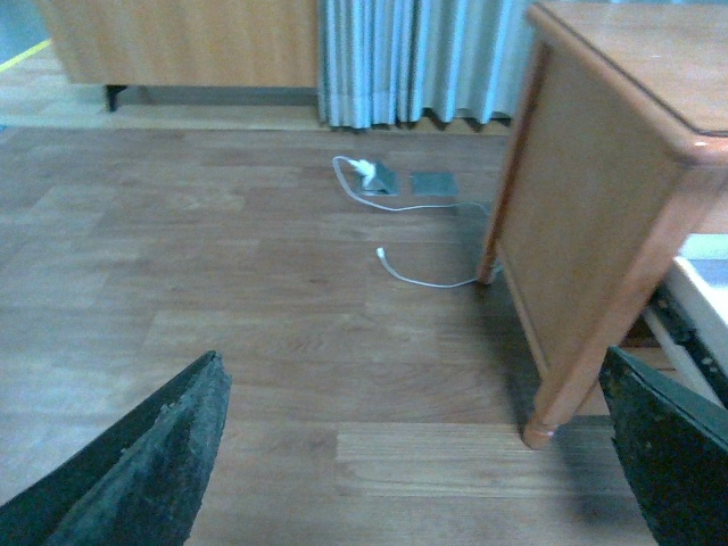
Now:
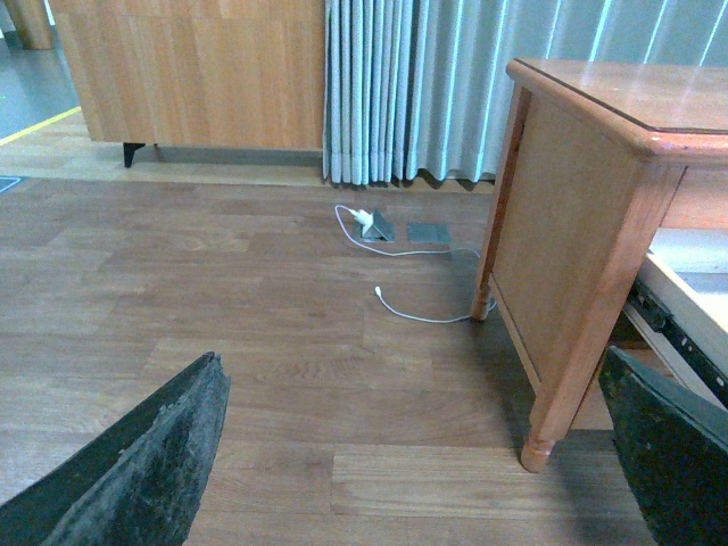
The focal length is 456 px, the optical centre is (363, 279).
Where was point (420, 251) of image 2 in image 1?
[424, 206]
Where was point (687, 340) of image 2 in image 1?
[710, 361]
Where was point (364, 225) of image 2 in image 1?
[365, 176]
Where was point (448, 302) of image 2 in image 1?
[453, 263]
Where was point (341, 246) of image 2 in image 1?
[342, 201]
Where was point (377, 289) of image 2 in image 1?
[379, 250]
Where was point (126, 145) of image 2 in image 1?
[108, 87]
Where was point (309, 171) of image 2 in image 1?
[305, 111]
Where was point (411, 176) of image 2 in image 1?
[414, 118]
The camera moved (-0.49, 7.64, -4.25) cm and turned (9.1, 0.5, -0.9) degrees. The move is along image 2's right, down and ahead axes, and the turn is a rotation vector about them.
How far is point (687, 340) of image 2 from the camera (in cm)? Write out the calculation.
Same point in image 1: (710, 361)
Lens distortion: small
With the camera's turn undone = (710, 361) rotated by (-9.1, -0.5, 0.9) degrees = (717, 444)
Shift in y = 444 - 340 = 104 px
Pixels from centre = 444 - 279 = 165 px
Depth = (focal length × move down - pixels from centre × move ahead) / shift = (456 × 7.64 - 165 × (-4.25)) / 104 = (3483.84 - (-701.25)) / 104 = 4185.09 / 104 = 40.2 cm
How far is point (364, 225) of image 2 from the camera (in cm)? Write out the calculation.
Same point in image 1: (365, 176)
Lens distortion: small
With the camera's turn undone = (365, 176) rotated by (-9.1, -0.5, 0.9) degrees = (362, 250)
Shift in y = 250 - 225 = 25 px
Pixels from centre = 250 - 279 = -29 px
Depth = (focal length × move down - pixels from centre × move ahead) / shift = (456 × 7.64 - (-29) × (-4.25)) / 25 = (3483.84 - 123.25) / 25 = 3360.59 / 25 = 134.4 cm
